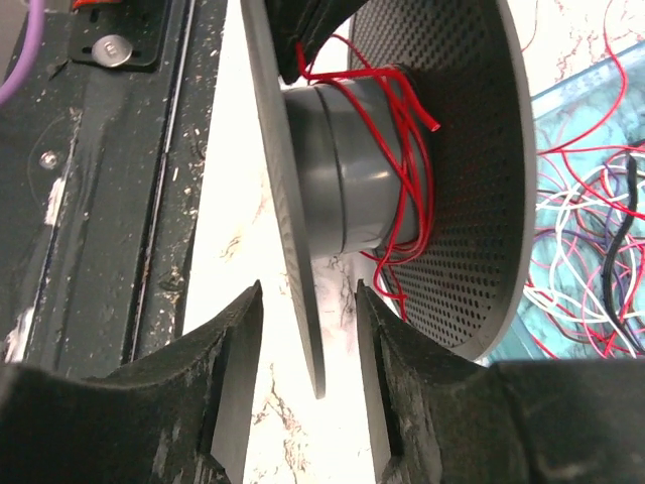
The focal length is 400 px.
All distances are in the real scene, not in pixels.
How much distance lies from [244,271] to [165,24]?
22.4 centimetres

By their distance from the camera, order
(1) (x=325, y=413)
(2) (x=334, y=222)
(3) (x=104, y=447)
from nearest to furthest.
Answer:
(3) (x=104, y=447) → (2) (x=334, y=222) → (1) (x=325, y=413)

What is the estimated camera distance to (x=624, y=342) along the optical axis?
271mm

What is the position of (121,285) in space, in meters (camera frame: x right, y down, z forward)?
(-0.141, 0.029, 0.272)

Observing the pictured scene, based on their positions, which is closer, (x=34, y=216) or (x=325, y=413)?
(x=325, y=413)

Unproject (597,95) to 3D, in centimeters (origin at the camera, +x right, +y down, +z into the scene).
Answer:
(23.7, -13.0, 34.1)

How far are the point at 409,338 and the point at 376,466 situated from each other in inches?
1.66

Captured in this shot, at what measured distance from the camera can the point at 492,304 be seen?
13.9 cm

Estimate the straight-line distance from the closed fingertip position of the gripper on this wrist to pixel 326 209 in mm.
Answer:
36

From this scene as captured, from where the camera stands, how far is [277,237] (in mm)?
286

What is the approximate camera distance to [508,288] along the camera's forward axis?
0.13 meters

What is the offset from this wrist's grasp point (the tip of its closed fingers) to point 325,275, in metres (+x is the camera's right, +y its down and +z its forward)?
(0.006, 0.003, 0.131)

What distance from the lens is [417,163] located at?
16.1 cm

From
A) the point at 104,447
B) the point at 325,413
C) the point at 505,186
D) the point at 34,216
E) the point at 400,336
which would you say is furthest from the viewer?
the point at 34,216

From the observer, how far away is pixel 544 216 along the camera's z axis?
0.30 metres

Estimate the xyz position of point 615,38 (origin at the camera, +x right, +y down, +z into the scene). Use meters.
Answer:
(0.267, -0.189, 0.360)

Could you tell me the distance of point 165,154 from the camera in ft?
1.00

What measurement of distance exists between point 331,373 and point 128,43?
0.989ft

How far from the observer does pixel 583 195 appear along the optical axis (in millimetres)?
305

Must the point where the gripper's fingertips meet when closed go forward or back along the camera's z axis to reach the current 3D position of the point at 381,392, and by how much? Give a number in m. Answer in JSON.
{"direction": "back", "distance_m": 0.058}

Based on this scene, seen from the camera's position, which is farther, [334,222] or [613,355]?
[613,355]

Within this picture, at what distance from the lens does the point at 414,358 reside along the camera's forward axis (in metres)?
0.08

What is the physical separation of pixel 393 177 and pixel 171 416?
0.12 metres

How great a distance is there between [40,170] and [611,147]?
44.8 cm

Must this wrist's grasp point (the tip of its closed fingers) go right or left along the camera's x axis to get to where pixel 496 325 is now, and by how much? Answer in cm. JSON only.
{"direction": "right", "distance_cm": 6.6}

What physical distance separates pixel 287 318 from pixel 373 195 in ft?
0.45

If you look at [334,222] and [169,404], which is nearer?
[169,404]
